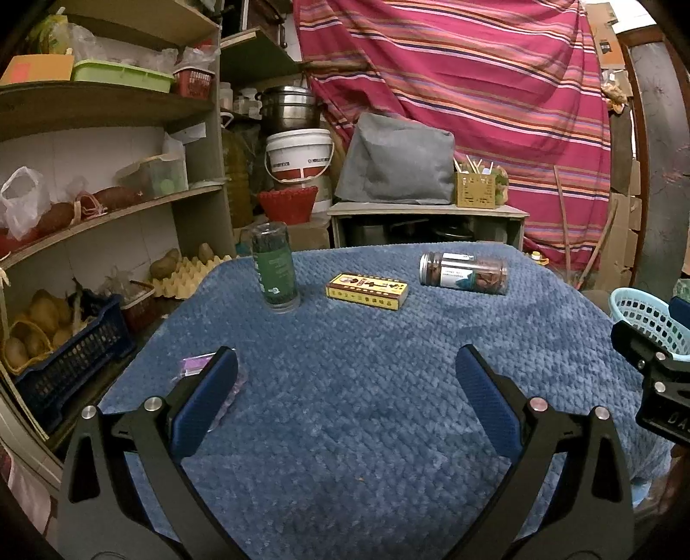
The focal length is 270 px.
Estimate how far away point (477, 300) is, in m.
0.37
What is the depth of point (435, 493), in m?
0.13
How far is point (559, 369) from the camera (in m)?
0.21
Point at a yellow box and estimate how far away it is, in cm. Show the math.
Location: (348, 286)
Edges: (328, 283), (406, 296)
Apparent size = sqrt((406 - 328)**2 + (296 - 283)**2) = 79 px
True size ~ 12.6 cm
Depth = focal length * true size / apparent size = 270 * 12.6 / 79 = 43.1 cm
